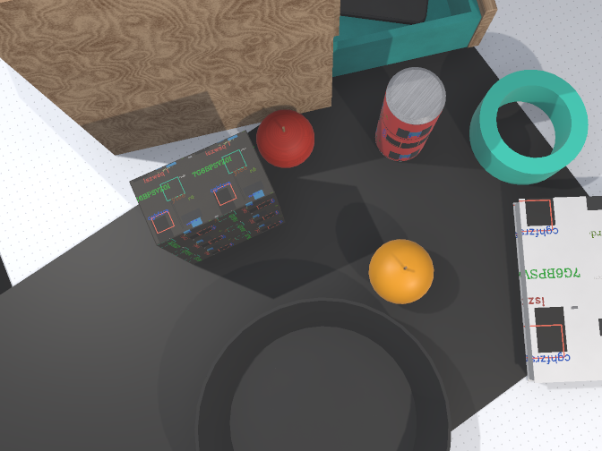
What's the depth to the can at (x=408, y=113)?
A) 90 centimeters
B) 58 centimeters
C) 142 centimeters
D) 222 centimeters
B

Looking at this photo, is the book at (x=586, y=289) or the box at (x=209, y=199) farther from where the picture was taken?
A) the box
B) the book
B

From the book at (x=586, y=289), how far is the spot at pixel (x=57, y=118)?
A) 27 centimeters
B) 58 centimeters
B

What's the depth of the spot at pixel (x=31, y=221) in this frame?
A) 71 centimeters
B) 139 centimeters
C) 36 centimeters
A

Checking: how far is the spot at pixel (x=155, y=249) from my camera right now?
A) 143 centimeters
B) 100 centimeters
C) 70 centimeters
C

Find the depth of the spot at pixel (x=536, y=9).
A) 73 centimeters
B) 42 centimeters
C) 24 centimeters
A

Is the spot at pixel (x=203, y=423) more than 90 centimeters from where the picture was taken?
A) No
B) Yes
A

What depth does the camera see the spot at pixel (x=57, y=118) at?
A) 73 centimeters
B) 110 centimeters
A

